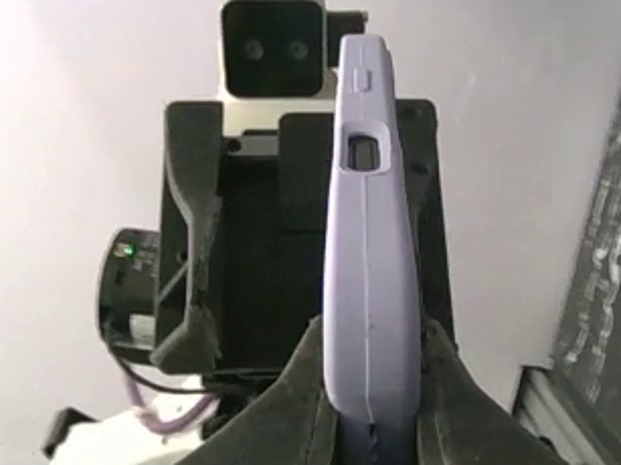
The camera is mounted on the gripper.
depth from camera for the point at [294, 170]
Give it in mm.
Around 299 millimetres

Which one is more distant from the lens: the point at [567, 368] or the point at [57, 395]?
The point at [57, 395]

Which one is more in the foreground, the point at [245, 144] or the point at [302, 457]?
The point at [302, 457]

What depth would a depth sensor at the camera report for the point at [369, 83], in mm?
Around 141 millimetres

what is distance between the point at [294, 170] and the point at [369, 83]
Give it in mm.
Around 159 millimetres

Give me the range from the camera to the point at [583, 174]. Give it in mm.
Around 810 millimetres

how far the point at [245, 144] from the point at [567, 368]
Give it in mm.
Around 533 millimetres

